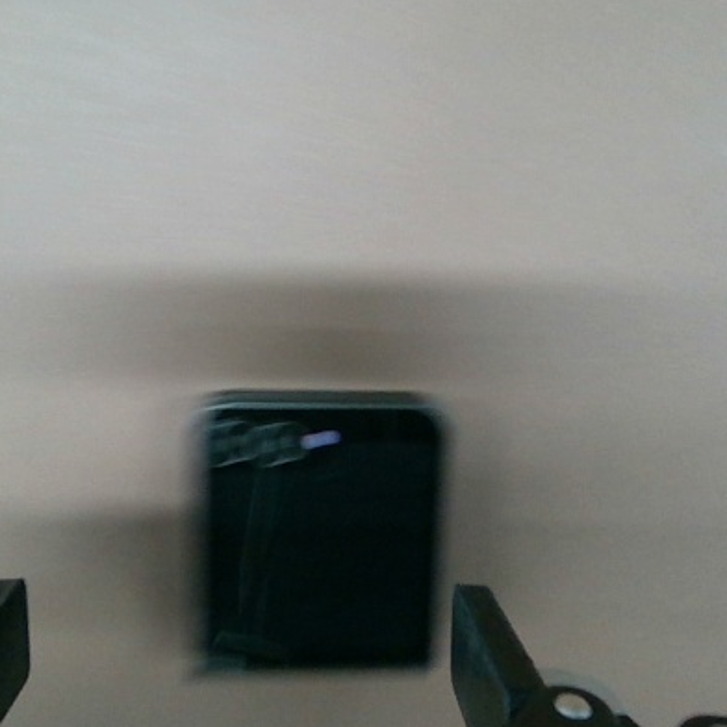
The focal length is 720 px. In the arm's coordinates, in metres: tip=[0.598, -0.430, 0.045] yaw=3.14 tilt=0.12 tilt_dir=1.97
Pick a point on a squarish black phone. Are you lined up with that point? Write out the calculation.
Squarish black phone: at (323, 527)
Going straight down, the gripper lands at: (243, 543)
Offset right in the image ≈ 0.021 m
Offset up in the image ≈ 0.004 m
Image right, in the arm's axes = (cos(yaw), sin(yaw)) = (cos(3.14), sin(3.14)) = (-1.000, 0.002)
Image up, in the arm's axes = (-sin(yaw), cos(yaw)) = (-0.002, -1.000)
Move = offset right · image right + offset up · image up = 0.021 · (-1.000, 0.002) + 0.004 · (-0.002, -1.000) = (-0.021, -0.004) m
Target = tip + move = (0.598, -0.430) + (-0.021, -0.004) = (0.577, -0.434) m
Distance to move = √((-0.021)² + (-0.004)²) = 0.021 m
Lined up (within 0.02 m)? 0.021 ≥ 0.02, so no
